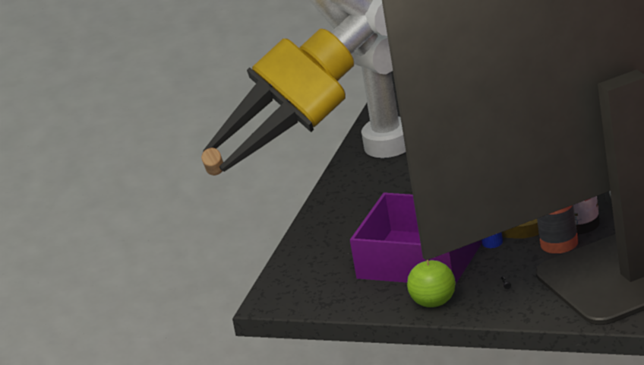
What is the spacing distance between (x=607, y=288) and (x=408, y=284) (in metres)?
0.25

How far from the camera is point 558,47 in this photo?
3248 millimetres

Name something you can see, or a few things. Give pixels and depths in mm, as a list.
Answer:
- cylinder [212, 161]: 3594 mm

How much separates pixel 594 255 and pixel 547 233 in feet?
0.23

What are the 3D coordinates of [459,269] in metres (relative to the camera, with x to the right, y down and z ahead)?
(0.176, 0.111, 3.489)

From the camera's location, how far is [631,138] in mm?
3313

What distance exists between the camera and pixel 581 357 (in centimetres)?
496.6

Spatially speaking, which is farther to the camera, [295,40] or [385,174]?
[295,40]

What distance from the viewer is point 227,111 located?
19.823 feet

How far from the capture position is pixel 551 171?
3.31 m

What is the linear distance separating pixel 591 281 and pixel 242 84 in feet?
9.20

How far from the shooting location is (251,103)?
3.63 m

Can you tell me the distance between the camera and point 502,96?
3241 mm

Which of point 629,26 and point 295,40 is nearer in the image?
point 629,26

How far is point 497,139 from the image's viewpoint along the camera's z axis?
3263 millimetres

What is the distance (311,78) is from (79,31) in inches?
116.94

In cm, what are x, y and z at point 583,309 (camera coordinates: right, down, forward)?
(32.2, 15.6, 336.3)
